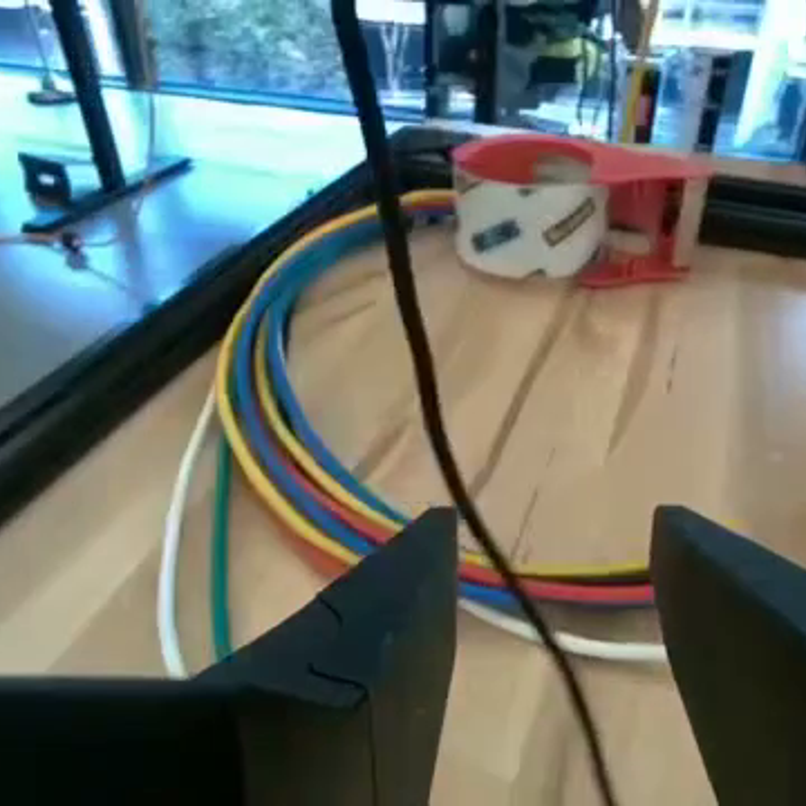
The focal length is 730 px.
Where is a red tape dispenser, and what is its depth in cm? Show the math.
Pixel: (578, 209)
Endpoints: (457, 197), (697, 225)
Apparent span = √((697 − 457)² + (225 − 197)²) = 242 px
Physical span ≈ 12.7 cm
Distance = focal length × physical span ÷ apparent span = 730 × 12.7 ÷ 242 = 38.3 cm
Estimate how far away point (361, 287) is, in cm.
37.6
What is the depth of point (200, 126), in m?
3.20
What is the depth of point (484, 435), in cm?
28.3
